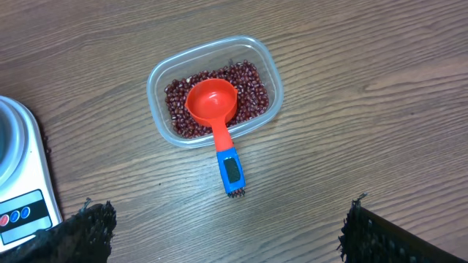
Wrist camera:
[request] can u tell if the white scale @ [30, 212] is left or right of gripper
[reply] The white scale @ [30, 212]? left.
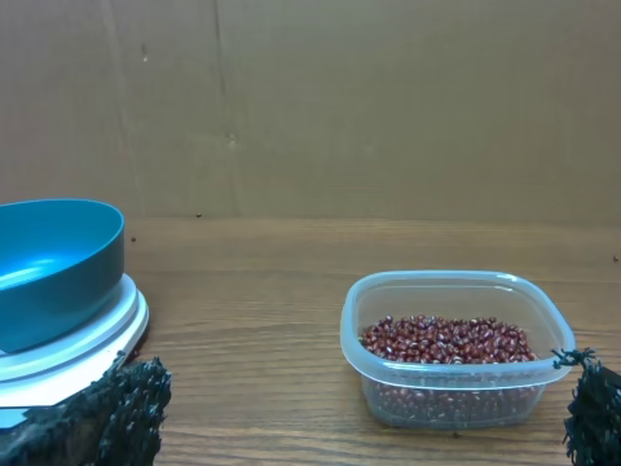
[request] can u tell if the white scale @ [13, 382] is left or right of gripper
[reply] The white scale @ [13, 382]? left.
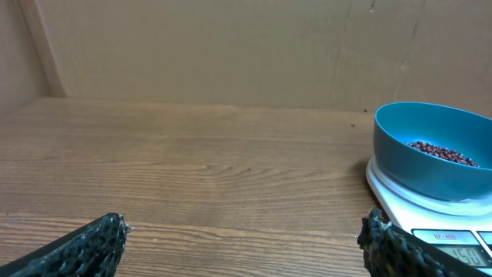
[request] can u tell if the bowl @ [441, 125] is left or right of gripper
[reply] The bowl @ [441, 125]? right.
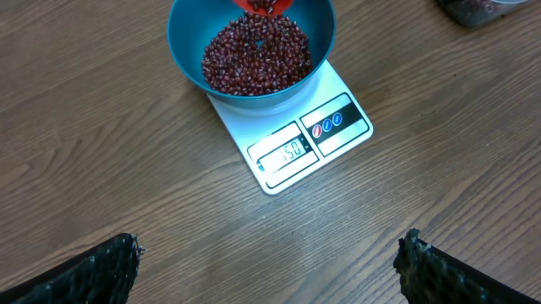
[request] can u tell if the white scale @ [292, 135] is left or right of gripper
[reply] The white scale @ [292, 135]? right.
